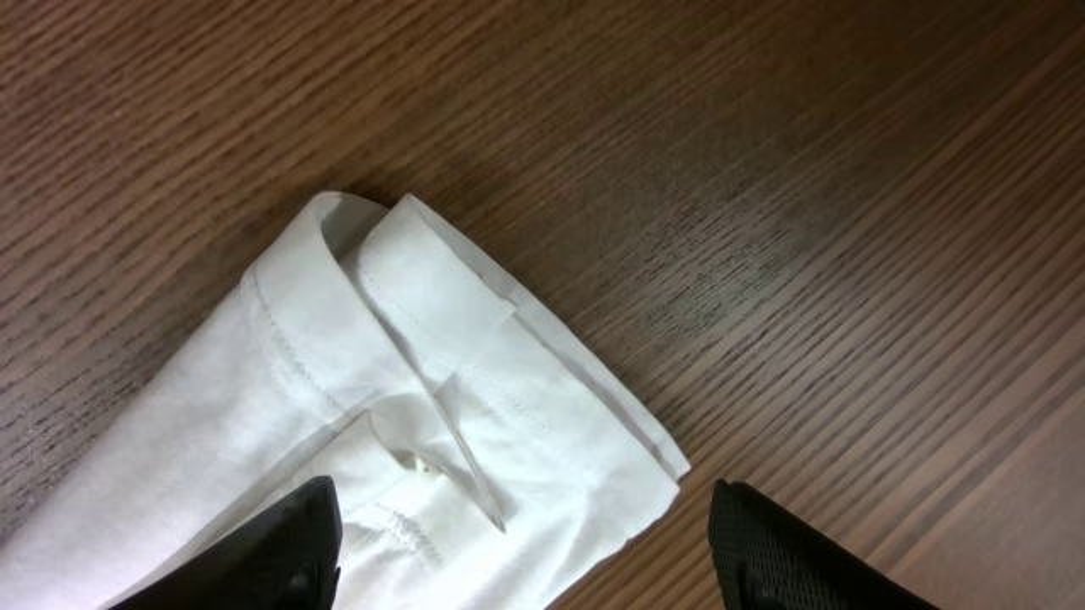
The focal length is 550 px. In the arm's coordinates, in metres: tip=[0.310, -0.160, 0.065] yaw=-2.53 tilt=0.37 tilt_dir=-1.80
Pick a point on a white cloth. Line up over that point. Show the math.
White cloth: pixel (382, 371)
Spot straight below the gripper: (469, 376)
Gap right in the image: about -0.025 m
Gap up in the image: about 0.005 m
Image right, in the arm's axes = (cos(yaw), sin(yaw)) = (cos(-2.53), sin(-2.53)) = (-0.819, -0.574)
Image up, in the arm's axes = (-sin(yaw), cos(yaw)) = (0.574, -0.819)
Move = gap right * image right + gap up * image up = -0.025 * (-0.819, -0.574) + 0.005 * (0.574, -0.819) = (0.023, 0.010) m
New position = tip + move = (0.310, -0.160) + (0.023, 0.010) = (0.333, -0.150) m
Length of the move = sqrt(0.023^2 + 0.010^2) = 0.025 m
Lined up before moving (within 0.02 m)? 0.025 >= 0.02, so no
